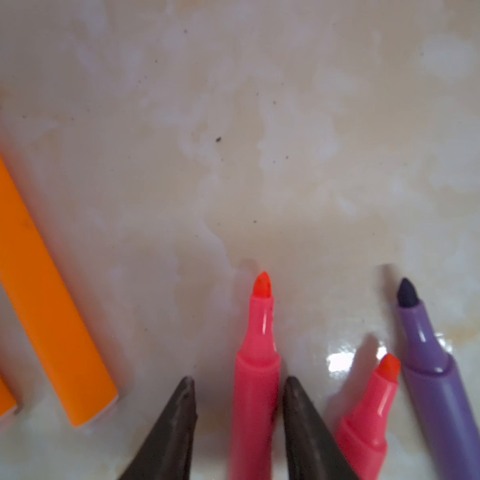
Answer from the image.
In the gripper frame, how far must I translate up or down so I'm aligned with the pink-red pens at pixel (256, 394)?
Up: 0.3 in.
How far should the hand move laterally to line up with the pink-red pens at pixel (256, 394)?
Right: 0.3 in.
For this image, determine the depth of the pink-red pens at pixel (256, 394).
About 3.4 in.
